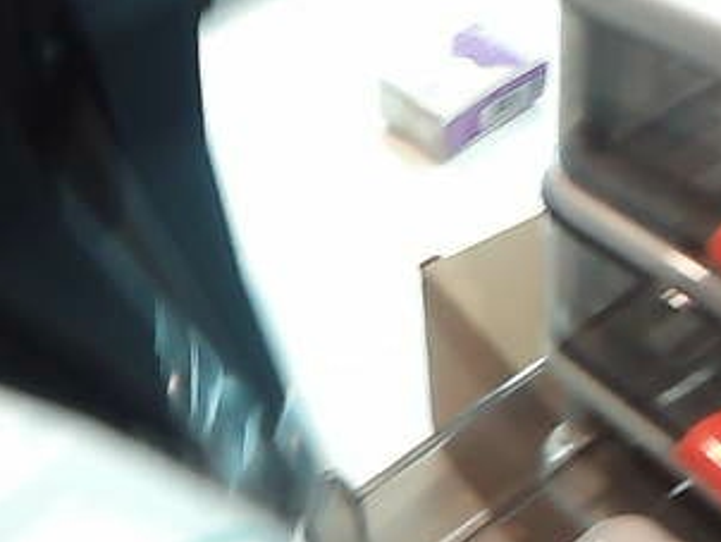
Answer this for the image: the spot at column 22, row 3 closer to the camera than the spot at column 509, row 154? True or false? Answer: True.
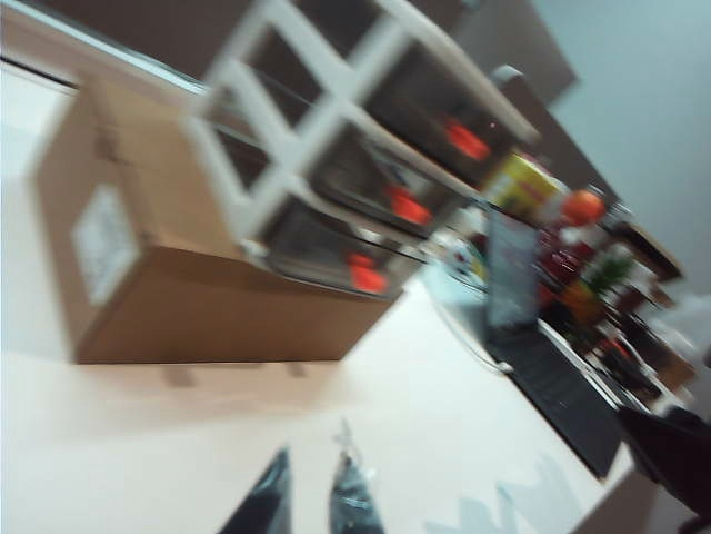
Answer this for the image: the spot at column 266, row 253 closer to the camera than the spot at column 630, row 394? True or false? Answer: True.
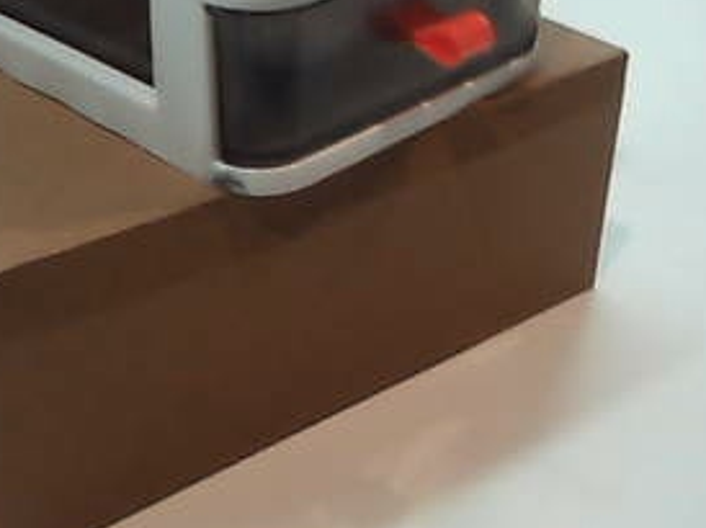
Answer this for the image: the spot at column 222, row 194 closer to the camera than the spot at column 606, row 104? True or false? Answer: True.
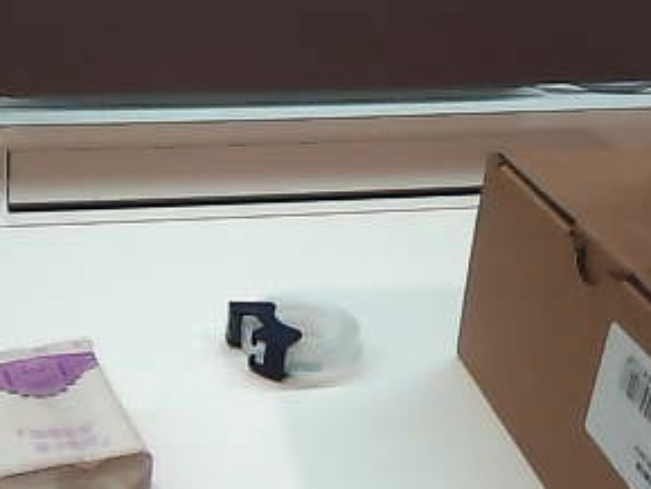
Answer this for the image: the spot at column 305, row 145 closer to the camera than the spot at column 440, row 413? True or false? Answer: False.
